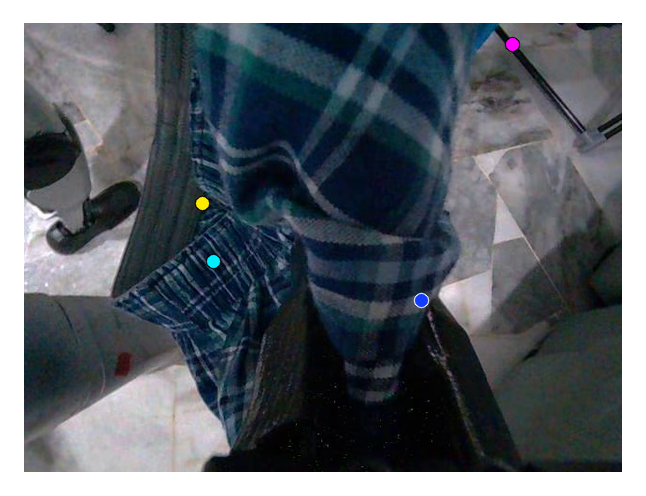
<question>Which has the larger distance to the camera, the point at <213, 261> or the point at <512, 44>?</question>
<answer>The point at <512, 44>.</answer>
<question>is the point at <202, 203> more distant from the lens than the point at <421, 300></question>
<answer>Yes.</answer>
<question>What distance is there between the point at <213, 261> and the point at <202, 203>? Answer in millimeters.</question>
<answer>24 mm.</answer>
